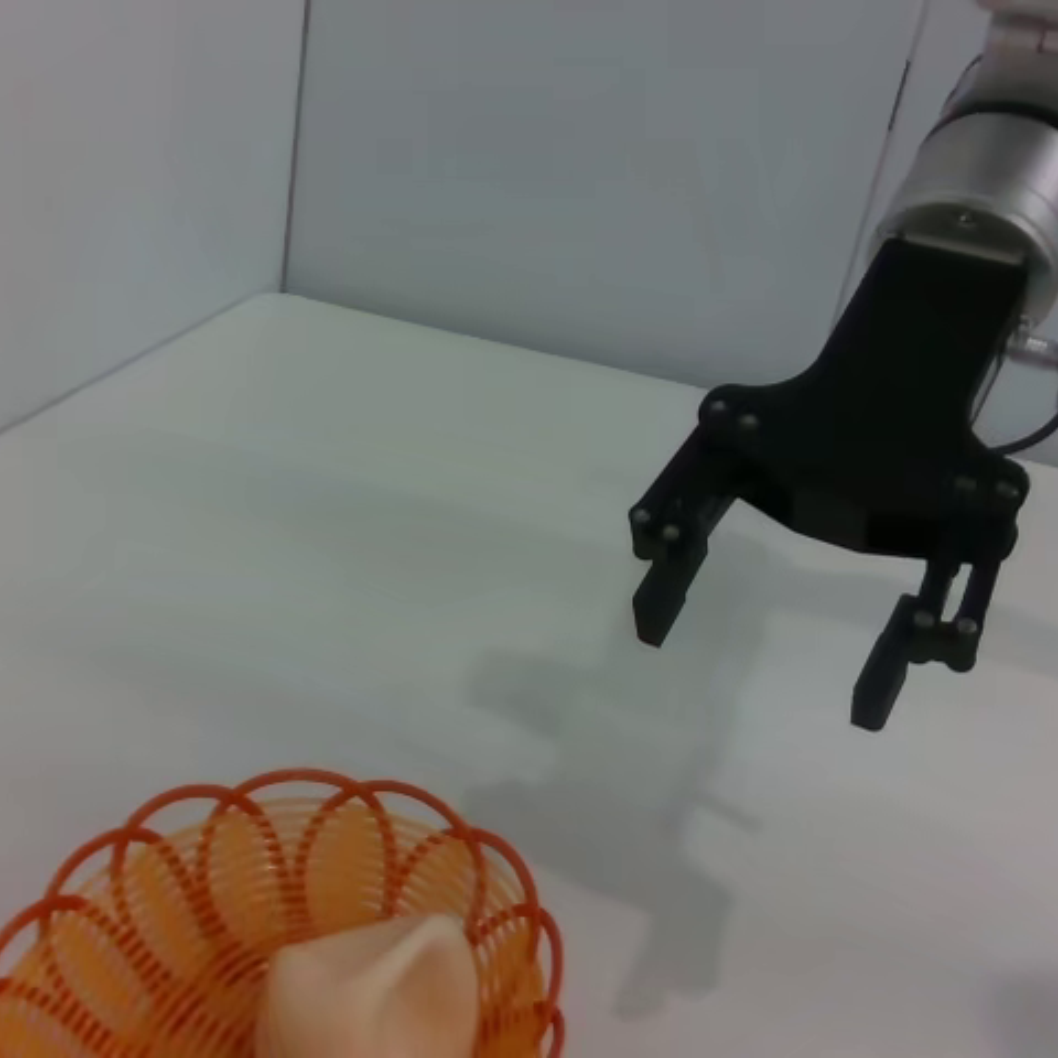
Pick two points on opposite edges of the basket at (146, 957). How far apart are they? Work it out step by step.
Actual size ≈ 14.2 cm
Edges: (20, 913), (547, 913)
Size in pixels = 547 − 20 = 527 px
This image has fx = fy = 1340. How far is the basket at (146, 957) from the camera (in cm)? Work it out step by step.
Depth = focal length × actual size / size in pixels = 1340 × 14.2 / 527 = 36.1 cm
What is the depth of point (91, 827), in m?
0.45
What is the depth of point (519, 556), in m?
0.66
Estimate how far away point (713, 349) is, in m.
0.92
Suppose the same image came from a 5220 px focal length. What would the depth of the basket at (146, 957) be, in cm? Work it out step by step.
Depth = focal length × actual size / size in pixels = 5220 × 14.2 / 527 = 140.7 cm
